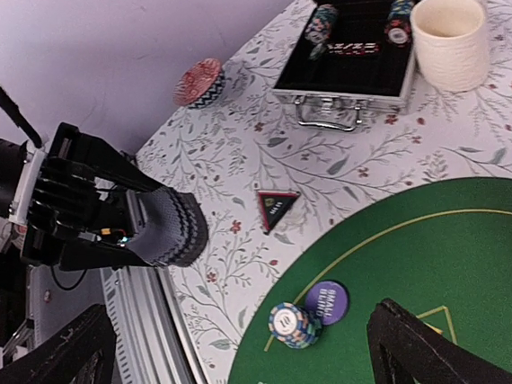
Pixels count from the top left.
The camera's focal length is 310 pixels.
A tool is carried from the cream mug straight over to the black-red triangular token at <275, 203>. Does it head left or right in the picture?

Left

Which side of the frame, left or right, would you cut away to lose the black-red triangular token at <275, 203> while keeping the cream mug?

Left

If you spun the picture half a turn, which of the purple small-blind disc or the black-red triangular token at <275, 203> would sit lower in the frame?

The black-red triangular token

